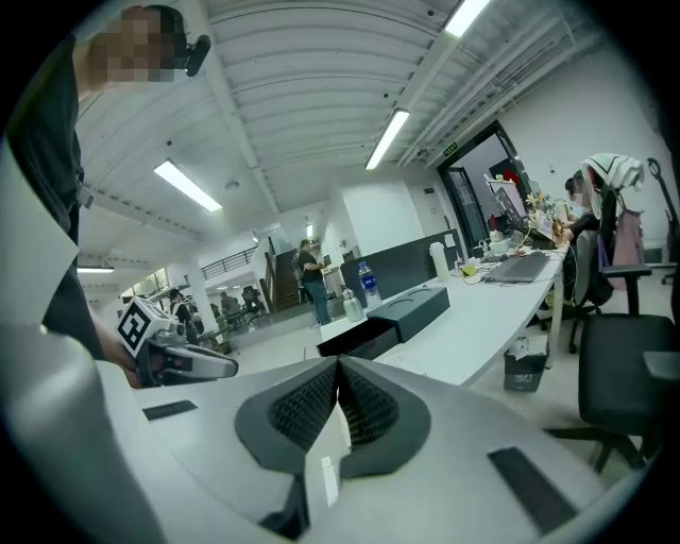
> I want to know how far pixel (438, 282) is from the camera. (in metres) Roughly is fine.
0.8 m
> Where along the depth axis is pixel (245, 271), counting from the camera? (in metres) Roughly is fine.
3.6 m
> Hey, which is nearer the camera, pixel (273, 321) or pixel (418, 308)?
pixel (418, 308)
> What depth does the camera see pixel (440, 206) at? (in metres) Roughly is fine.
3.3 m
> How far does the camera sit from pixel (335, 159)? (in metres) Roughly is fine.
2.5 m
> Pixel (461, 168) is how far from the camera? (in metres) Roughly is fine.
3.2 m
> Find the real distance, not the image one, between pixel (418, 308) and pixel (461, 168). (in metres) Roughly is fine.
5.1 m
